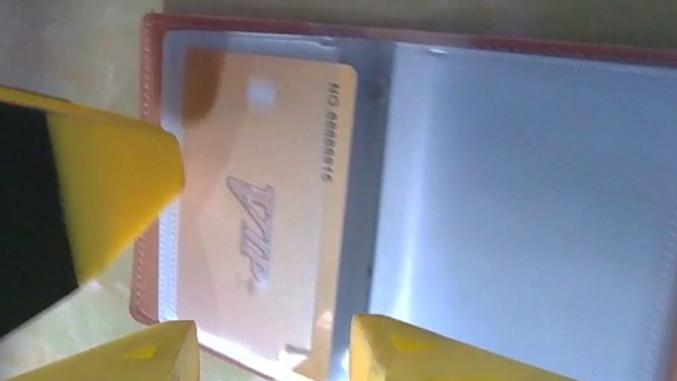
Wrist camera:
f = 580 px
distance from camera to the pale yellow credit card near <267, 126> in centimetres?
approximately 15.3 cm
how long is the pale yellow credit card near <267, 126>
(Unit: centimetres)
approximately 8.3 cm
